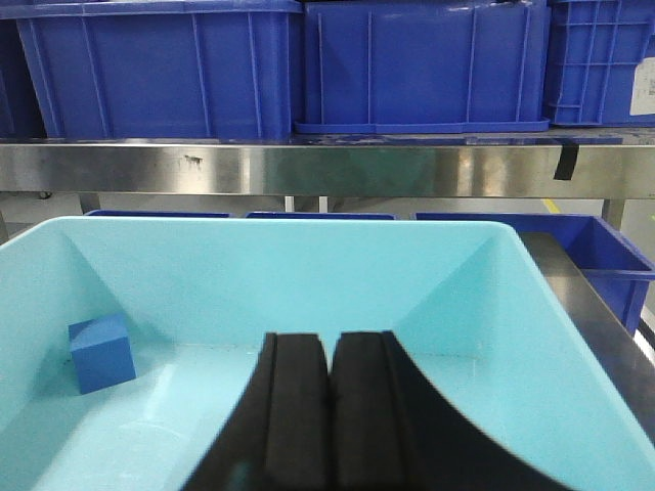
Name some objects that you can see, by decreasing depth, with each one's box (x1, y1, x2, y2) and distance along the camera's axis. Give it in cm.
- dark blue plastic crate: [296, 0, 550, 133], 70.2 cm
- dark blue plastic crate: [0, 20, 45, 138], 68.5 cm
- dark blue plastic crate: [544, 0, 655, 126], 68.2 cm
- dark blue plastic crate: [0, 0, 302, 141], 61.5 cm
- light blue plastic bin: [0, 217, 655, 491], 36.9 cm
- small blue box: [69, 314, 136, 394], 32.7 cm

